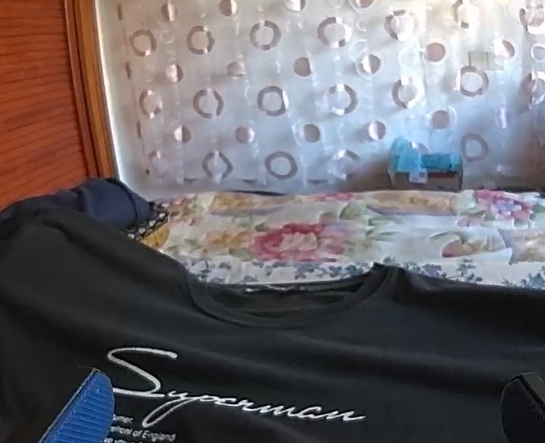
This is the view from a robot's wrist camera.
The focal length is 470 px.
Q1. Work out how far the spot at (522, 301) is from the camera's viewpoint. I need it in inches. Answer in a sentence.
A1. The z-distance from the camera to the spot at (522, 301) is 13.3 in.

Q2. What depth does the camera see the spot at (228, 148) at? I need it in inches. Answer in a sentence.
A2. Relative to the camera, the spot at (228, 148) sits at a depth of 85.8 in.

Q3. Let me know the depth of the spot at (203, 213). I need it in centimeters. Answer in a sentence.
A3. The distance between the lens and the spot at (203, 213) is 155.4 cm.

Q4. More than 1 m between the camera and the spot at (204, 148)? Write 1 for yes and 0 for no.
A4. 1

